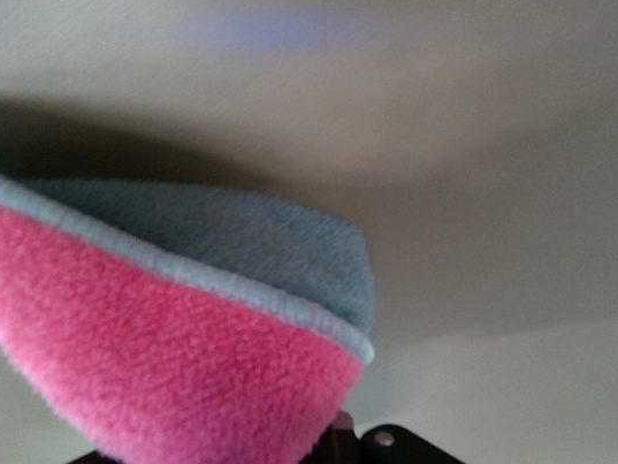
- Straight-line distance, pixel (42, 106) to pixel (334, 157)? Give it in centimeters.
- About 8.5 cm.
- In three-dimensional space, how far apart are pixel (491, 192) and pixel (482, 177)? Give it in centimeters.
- About 0.6 cm.
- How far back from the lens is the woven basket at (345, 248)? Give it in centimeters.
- Not visible.
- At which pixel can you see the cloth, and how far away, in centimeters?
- (169, 354), 9.7 cm
